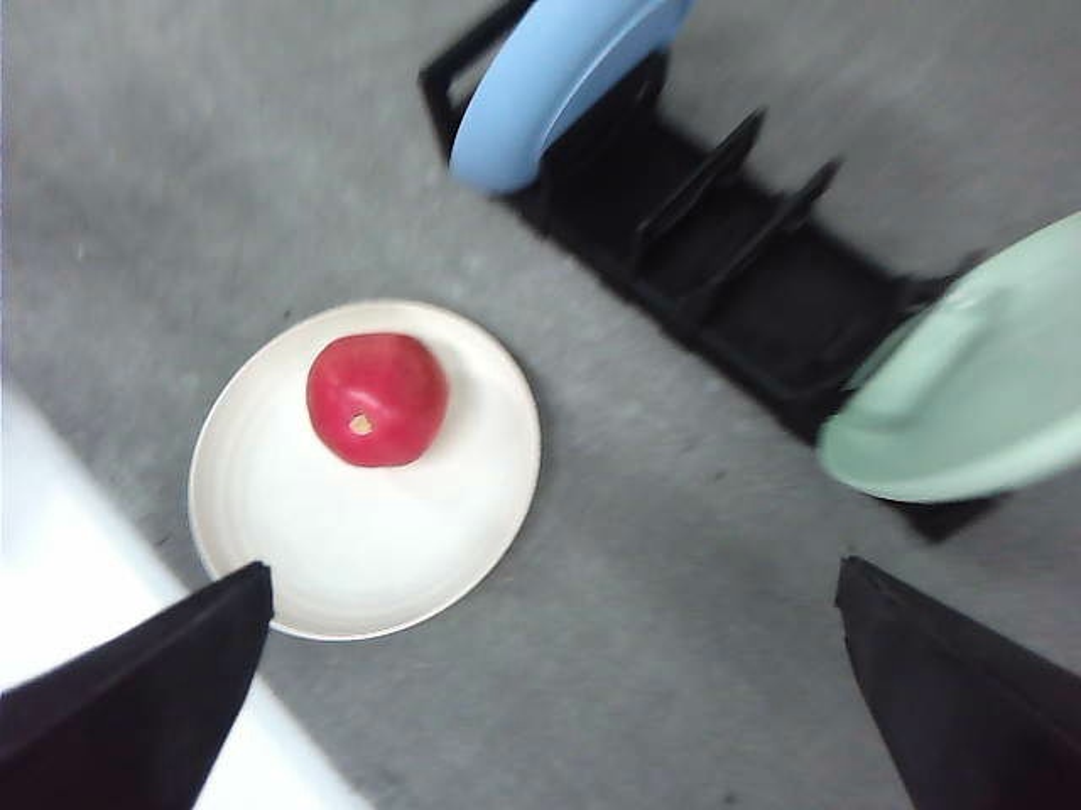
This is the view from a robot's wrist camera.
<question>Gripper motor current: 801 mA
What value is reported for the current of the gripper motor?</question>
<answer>The reported gripper motor current is 801 mA.</answer>
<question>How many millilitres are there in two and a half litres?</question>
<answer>There are 2,500 millilitres in two and a half litres.</answer>
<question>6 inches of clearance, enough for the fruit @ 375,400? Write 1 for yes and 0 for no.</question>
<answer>1</answer>
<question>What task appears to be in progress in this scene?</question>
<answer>The gripper appears to be handling tableware or the item of food near a dish rack.</answer>
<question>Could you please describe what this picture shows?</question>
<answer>The picture shows a red, rounded fruit-like object on a white plate, beside a black rack holding blue and pale green dishes on a grey surface, with dark gripper fingers visible at the lower edges.</answer>
